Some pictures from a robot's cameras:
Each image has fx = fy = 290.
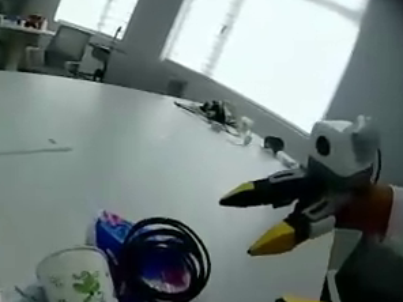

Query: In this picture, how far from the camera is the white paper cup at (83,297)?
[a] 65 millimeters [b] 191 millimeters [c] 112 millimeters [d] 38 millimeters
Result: [b]
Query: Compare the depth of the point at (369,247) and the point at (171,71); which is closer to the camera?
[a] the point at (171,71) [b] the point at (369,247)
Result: [b]
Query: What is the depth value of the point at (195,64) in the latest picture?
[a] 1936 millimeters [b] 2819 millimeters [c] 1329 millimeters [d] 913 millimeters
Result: [b]
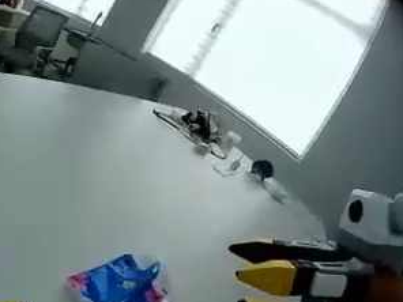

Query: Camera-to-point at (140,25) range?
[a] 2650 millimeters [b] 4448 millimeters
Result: [a]
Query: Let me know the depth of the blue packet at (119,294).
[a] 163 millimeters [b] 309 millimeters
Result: [b]
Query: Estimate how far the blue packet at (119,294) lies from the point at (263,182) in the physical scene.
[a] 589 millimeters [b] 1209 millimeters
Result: [b]
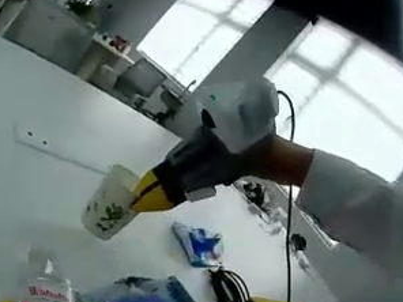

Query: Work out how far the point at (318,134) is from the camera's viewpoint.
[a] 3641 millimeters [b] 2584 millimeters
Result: [b]
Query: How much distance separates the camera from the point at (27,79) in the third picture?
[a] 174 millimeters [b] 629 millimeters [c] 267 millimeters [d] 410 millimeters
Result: [b]
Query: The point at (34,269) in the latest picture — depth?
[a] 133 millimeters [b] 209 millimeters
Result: [b]
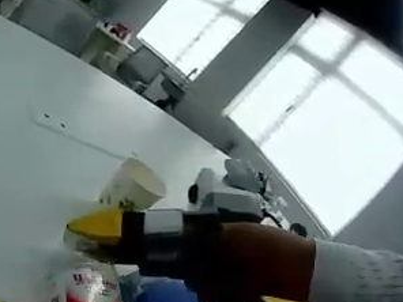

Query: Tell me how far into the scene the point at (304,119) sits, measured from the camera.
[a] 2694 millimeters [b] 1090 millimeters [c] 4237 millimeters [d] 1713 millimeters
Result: [a]
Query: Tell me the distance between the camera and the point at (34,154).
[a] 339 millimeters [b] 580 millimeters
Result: [a]
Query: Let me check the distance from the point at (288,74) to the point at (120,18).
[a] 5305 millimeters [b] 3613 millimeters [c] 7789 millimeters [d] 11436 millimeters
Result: [b]
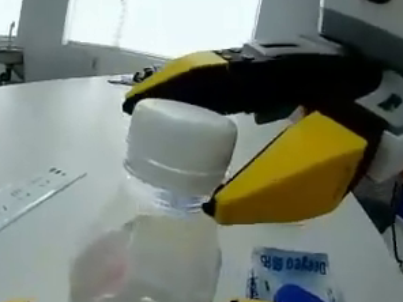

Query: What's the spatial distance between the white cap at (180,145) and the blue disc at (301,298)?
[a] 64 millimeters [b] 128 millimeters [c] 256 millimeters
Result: [c]
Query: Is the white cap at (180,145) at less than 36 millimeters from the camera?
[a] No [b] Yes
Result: [a]
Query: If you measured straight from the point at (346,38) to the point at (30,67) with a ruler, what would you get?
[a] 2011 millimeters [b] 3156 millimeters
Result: [b]
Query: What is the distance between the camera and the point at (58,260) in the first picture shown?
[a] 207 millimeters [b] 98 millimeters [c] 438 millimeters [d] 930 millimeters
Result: [a]
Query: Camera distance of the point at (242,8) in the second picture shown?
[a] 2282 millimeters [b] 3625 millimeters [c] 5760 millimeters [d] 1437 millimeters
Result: [a]
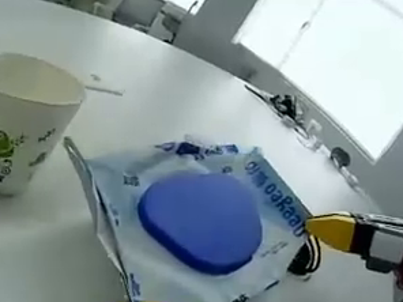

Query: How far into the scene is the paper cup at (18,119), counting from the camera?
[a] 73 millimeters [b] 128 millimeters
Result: [b]
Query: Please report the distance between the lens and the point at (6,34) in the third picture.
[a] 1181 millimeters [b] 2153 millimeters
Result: [a]
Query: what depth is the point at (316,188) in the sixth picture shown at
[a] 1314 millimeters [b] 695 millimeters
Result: [b]
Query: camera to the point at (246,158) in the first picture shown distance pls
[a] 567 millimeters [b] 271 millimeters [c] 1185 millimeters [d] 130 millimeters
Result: [c]
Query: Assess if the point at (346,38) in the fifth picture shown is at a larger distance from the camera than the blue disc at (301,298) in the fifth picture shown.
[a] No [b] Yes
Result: [a]
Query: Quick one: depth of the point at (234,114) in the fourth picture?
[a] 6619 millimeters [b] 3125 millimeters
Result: [b]
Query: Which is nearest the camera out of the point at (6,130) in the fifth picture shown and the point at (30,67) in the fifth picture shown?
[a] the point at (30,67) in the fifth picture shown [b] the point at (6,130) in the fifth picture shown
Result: [b]
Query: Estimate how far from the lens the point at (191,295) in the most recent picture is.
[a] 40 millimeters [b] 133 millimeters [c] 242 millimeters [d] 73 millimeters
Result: [b]
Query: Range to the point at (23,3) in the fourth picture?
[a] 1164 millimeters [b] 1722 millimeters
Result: [a]
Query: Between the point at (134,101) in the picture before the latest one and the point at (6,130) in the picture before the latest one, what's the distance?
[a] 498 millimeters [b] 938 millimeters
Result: [a]
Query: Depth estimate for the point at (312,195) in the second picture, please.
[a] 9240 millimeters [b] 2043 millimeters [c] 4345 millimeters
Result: [b]
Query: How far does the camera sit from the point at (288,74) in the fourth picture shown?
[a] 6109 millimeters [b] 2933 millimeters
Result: [b]
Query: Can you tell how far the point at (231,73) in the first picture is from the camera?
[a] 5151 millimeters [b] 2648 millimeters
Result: [b]
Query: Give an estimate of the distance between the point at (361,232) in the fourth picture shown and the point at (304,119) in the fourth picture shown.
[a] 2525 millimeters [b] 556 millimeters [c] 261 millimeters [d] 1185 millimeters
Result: [d]
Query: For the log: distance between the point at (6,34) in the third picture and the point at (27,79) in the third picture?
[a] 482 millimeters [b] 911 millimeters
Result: [b]
